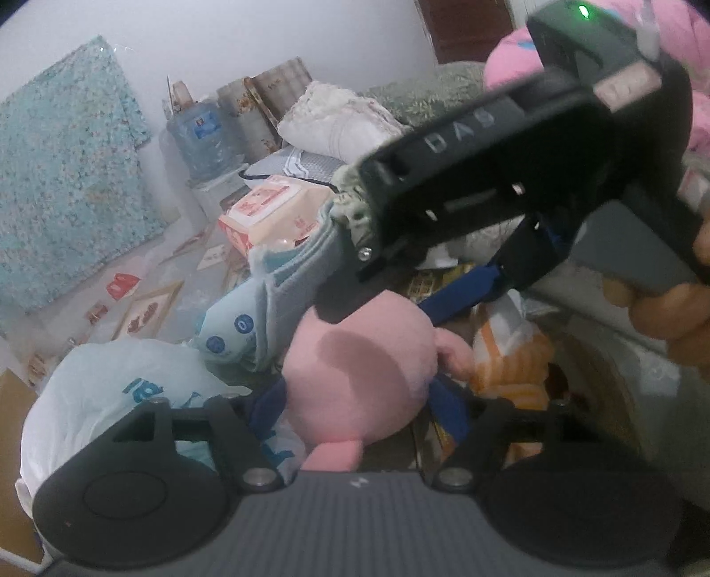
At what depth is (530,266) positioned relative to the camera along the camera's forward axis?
0.546 feet

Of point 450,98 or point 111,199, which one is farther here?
point 111,199

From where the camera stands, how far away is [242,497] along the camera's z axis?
5.5 cm

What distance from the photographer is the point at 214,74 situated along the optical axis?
1303 millimetres

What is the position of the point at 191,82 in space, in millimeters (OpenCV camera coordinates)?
(-855, -1117, 1251)

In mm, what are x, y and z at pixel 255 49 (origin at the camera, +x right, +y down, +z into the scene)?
(-568, -1385, 1359)

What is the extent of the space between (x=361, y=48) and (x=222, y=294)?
7.085 ft

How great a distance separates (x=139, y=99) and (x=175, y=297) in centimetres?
151.4

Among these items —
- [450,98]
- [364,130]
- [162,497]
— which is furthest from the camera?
[450,98]

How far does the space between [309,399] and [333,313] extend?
0.150 ft

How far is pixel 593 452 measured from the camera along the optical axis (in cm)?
5.9

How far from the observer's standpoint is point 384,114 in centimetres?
32.8

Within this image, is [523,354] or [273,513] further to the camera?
[523,354]

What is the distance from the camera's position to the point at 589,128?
0.075 meters

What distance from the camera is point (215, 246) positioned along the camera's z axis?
0.485 m

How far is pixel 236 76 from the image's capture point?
1.372 meters

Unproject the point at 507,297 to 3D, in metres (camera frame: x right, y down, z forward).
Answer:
(0.090, -0.003, 0.188)

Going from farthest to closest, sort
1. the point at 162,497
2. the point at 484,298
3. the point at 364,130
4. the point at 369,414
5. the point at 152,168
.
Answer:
the point at 152,168 → the point at 364,130 → the point at 484,298 → the point at 369,414 → the point at 162,497

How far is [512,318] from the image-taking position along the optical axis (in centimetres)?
17.6

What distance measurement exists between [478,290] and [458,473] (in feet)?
0.478

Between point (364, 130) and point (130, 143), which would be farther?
point (130, 143)

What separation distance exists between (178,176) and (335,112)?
1457 mm

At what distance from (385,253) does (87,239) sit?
1.819 meters
